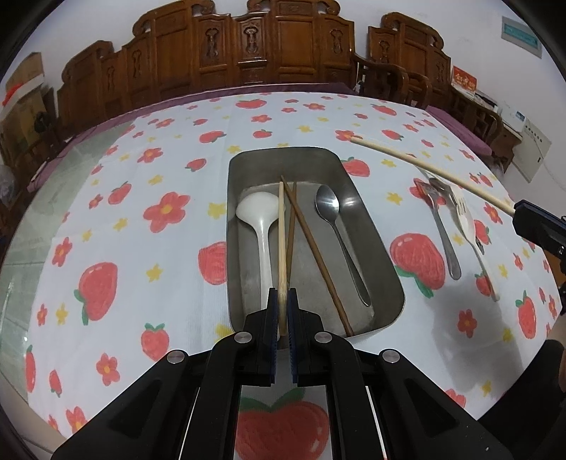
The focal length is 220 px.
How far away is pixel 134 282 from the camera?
0.632 ft

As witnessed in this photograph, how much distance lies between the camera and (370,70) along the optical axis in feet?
2.486

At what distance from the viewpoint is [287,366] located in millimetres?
155

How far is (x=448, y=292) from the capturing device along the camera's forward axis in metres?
0.188

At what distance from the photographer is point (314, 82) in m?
0.993

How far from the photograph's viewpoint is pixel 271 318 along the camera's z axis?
0.311ft

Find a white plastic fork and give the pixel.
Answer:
(471,234)

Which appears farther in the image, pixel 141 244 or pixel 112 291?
pixel 141 244

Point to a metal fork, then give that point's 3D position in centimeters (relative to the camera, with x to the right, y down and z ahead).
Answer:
(440, 226), at (21.7, -1.9, 24.1)

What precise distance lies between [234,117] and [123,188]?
11.06 inches

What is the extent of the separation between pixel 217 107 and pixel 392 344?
60.0 centimetres

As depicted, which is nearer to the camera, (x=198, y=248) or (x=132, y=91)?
(x=198, y=248)

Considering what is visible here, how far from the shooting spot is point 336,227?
23.6cm

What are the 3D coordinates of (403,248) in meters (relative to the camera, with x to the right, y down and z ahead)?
(0.138, 0.009, 0.223)

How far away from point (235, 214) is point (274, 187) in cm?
7.1

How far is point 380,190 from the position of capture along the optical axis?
0.916ft

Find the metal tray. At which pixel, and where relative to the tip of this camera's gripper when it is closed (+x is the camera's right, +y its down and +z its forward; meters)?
[380,248], offset (0.081, -0.029, 0.036)

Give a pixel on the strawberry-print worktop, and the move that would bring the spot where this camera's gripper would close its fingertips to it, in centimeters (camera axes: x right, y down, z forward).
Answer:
[141,248], offset (-16.7, -2.6, 8.8)

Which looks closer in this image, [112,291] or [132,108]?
[112,291]

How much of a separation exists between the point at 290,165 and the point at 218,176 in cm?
10.7

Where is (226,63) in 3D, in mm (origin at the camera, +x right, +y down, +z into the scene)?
(-312, -979, 876)
